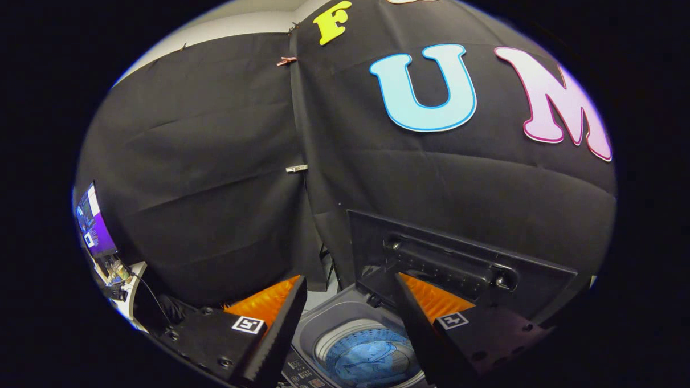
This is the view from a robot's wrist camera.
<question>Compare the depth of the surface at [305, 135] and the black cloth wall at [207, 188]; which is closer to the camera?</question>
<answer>black cloth wall at [207, 188]</answer>
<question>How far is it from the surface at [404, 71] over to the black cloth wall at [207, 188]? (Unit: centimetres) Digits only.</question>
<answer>88.6</answer>
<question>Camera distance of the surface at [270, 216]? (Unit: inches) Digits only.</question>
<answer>33.7</answer>
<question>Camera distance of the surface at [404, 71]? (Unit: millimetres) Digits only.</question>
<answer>422</answer>
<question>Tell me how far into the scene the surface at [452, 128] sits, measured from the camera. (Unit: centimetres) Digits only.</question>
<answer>39.8</answer>
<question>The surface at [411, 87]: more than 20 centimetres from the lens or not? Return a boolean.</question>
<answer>True</answer>
